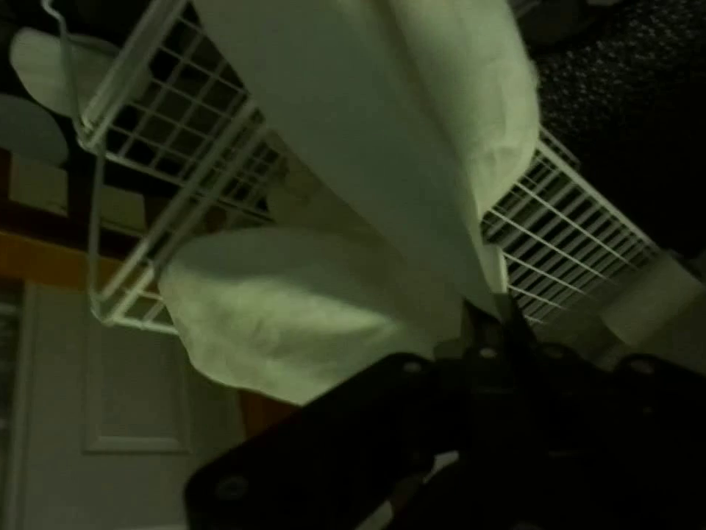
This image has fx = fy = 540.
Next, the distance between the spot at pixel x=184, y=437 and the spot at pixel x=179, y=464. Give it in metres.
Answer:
around 0.077 m
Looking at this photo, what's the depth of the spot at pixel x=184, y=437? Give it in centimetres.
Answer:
around 151.7 cm
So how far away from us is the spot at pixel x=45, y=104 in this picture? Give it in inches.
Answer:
around 22.5 in
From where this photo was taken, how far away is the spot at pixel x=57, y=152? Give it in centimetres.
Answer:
around 61.7 cm
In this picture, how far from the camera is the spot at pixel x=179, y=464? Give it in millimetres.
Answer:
around 1460 mm
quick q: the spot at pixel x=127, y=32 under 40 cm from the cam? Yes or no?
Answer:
no
